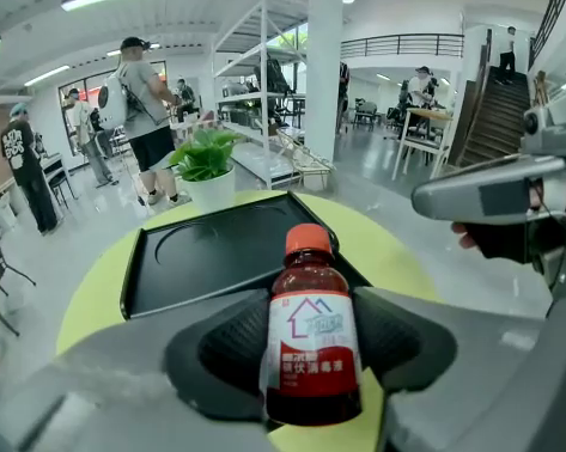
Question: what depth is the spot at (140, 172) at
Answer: 149.6 cm

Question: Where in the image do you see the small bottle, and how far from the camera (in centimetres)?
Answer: (312, 323), 8.9 cm

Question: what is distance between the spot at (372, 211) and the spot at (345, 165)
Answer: 88.6 cm

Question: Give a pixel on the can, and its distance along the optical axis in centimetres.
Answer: Not found

